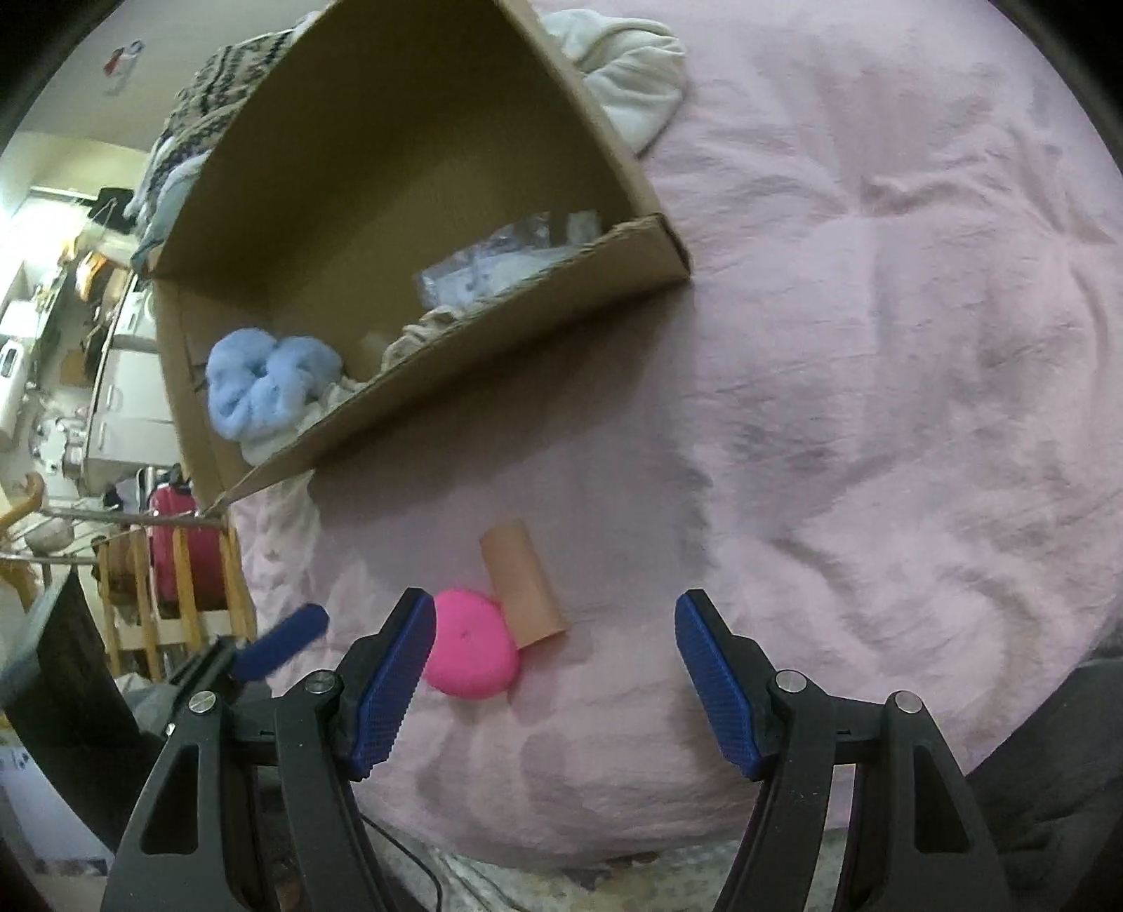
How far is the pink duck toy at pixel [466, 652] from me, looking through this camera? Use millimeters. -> 158 millimeters
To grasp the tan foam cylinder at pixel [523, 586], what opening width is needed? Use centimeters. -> 2.2 centimeters
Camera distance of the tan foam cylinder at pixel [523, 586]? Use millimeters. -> 165 millimeters
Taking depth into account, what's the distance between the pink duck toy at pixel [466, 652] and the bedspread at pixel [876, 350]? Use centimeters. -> 18.3 centimeters
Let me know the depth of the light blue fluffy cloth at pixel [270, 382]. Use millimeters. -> 207 millimeters
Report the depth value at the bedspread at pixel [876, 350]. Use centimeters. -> 10.6 centimeters
